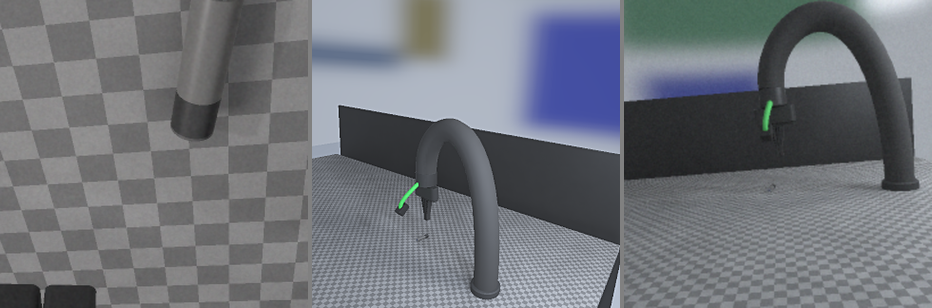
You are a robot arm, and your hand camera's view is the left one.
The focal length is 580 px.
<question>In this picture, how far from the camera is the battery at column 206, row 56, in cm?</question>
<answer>about 16.7 centimetres</answer>
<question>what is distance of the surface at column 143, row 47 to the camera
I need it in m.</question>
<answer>about 0.181 metres</answer>
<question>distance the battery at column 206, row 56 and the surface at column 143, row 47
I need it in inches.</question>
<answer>about 0.9 inches</answer>
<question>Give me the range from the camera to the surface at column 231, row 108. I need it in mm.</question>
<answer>about 198 millimetres</answer>
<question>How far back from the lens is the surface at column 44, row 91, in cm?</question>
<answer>about 19.2 centimetres</answer>
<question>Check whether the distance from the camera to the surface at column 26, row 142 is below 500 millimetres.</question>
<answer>yes</answer>
